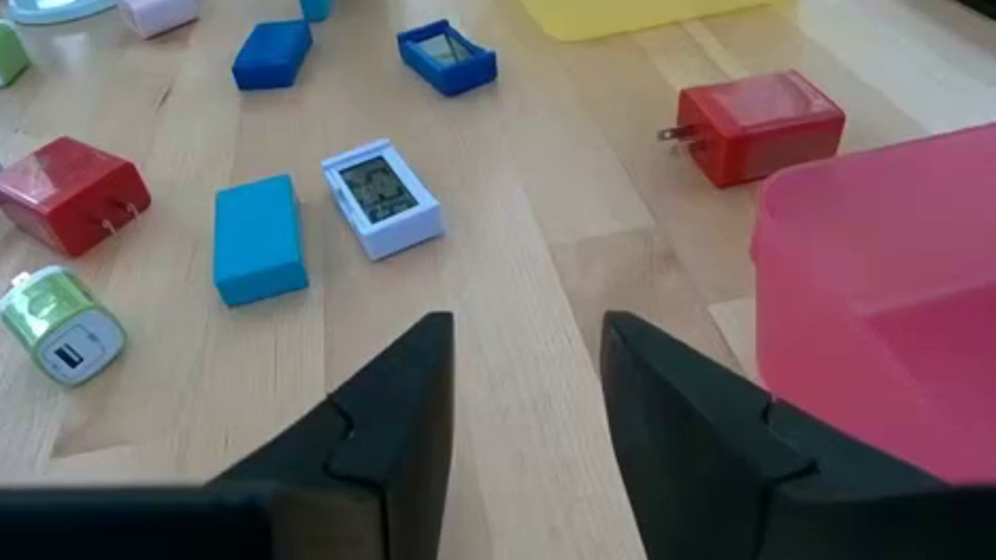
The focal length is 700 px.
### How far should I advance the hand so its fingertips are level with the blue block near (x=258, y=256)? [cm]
15.9 cm

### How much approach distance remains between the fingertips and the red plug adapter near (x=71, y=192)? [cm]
19.7 cm

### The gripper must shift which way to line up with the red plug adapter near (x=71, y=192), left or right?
left

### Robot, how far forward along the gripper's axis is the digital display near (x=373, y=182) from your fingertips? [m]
0.200 m

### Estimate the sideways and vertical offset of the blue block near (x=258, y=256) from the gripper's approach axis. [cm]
left 9.6 cm; down 5.3 cm

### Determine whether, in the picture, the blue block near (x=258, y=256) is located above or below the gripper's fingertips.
above

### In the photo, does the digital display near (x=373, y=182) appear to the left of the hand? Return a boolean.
true

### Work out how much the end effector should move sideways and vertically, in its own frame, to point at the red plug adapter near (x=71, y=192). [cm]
left 18.9 cm; down 3.8 cm

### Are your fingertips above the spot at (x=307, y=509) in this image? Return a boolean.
true

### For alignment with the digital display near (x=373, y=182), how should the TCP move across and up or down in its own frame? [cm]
left 5.5 cm; down 3.4 cm

